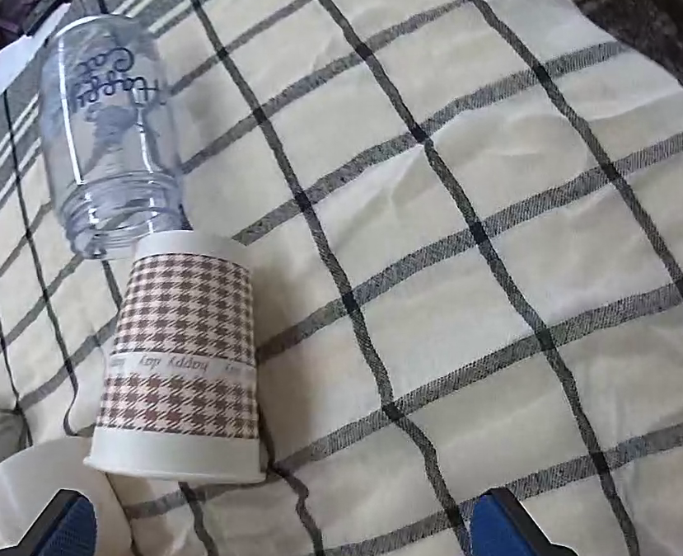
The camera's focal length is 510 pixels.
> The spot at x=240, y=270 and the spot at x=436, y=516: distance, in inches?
4.9 inches
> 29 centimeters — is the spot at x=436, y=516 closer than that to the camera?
yes
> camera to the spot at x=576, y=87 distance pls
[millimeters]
187 millimeters
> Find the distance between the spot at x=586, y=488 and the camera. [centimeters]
16.0 centimeters
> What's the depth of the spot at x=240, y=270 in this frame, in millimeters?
200 millimeters
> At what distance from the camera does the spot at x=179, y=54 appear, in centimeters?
27.4 centimeters
